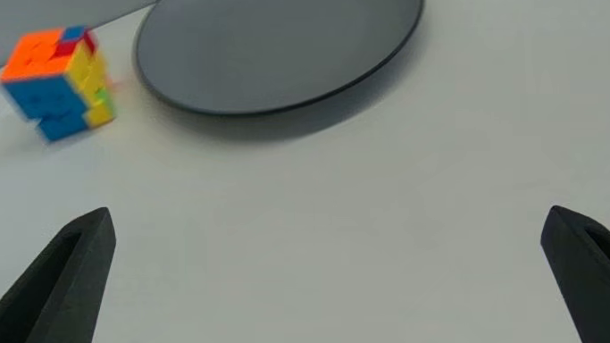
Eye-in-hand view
**Question:** Planning a pinch grasp: is the cube narrower than the 0.04 metres finger gap?
**Answer:** No.

**Question:** The plate is how far from the camera? Give it in metres.
**Answer:** Estimated at 0.457 metres.

**Question:** Quick one: depth of the cube? Give it in metres.
**Answer:** Somewhere near 0.400 metres.

**Question:** How much is the distance from the plate at (279, 21) to the cube at (58, 80)? Give it in metres.
**Answer:** It's about 0.175 metres.

